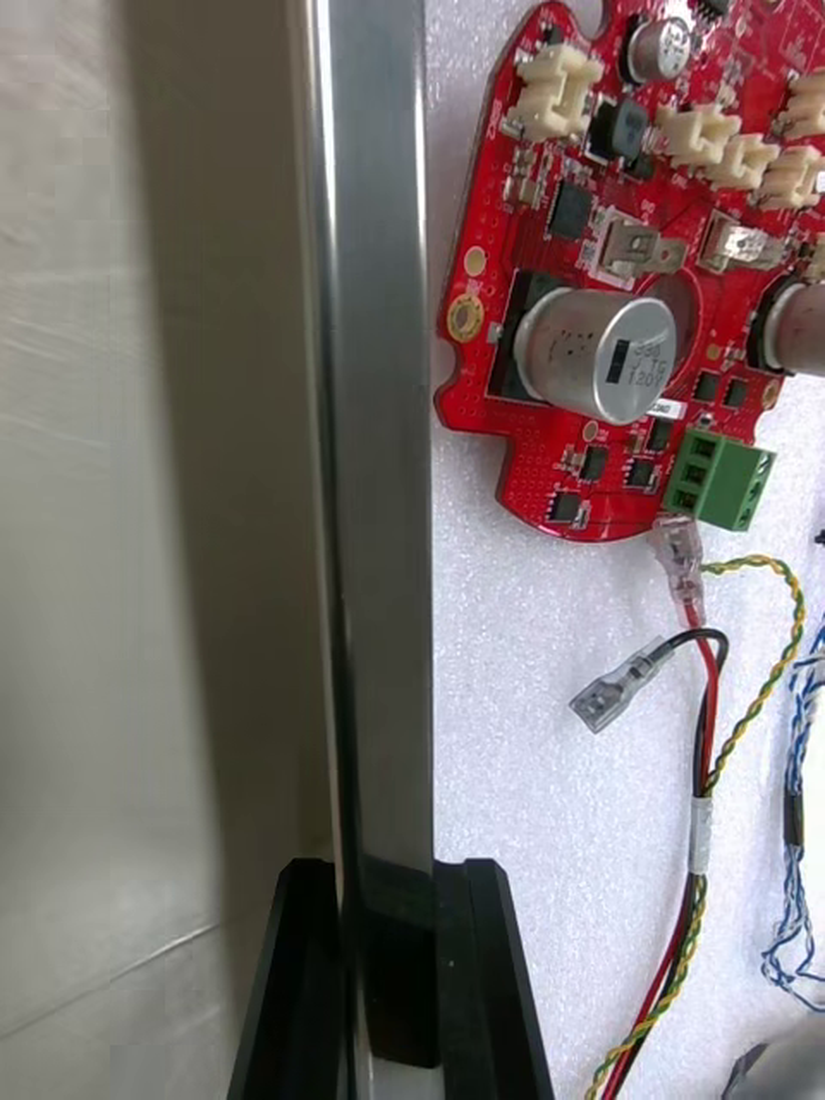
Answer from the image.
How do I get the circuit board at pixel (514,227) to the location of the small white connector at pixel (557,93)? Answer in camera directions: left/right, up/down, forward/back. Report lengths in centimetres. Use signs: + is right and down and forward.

(0.5, -1.7, -0.7)

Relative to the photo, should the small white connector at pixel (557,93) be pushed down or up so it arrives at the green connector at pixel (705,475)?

down

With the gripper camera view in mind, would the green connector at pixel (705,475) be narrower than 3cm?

yes

